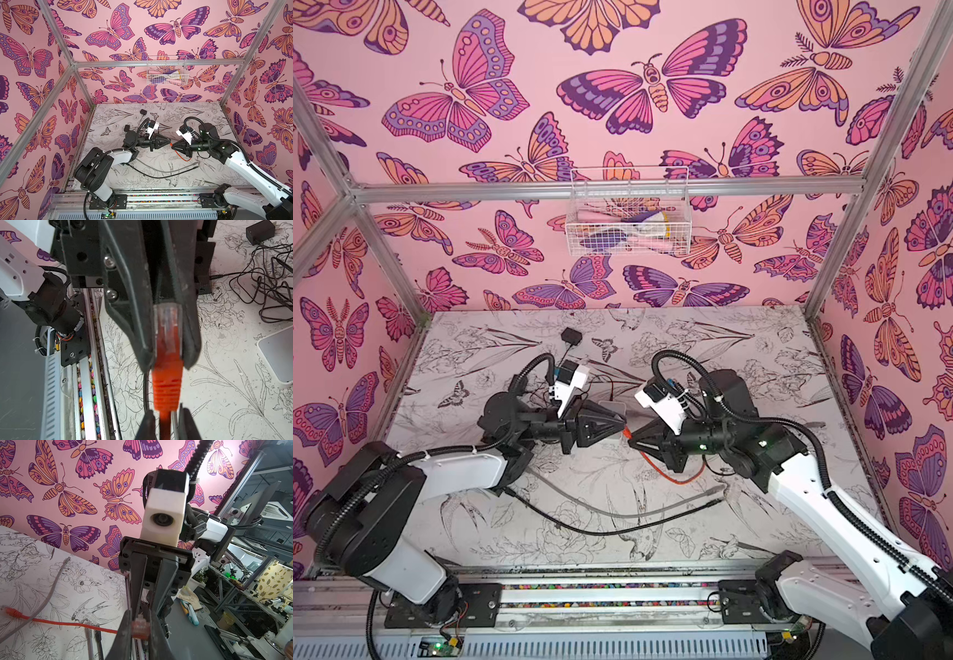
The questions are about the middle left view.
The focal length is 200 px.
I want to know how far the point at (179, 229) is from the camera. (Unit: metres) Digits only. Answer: 0.09
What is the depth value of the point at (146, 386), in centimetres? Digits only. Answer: 37
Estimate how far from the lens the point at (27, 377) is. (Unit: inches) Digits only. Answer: 20
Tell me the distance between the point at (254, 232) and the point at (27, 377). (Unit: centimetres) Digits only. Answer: 60
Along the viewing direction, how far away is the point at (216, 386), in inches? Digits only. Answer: 13
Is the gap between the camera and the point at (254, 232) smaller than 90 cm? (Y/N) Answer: Y
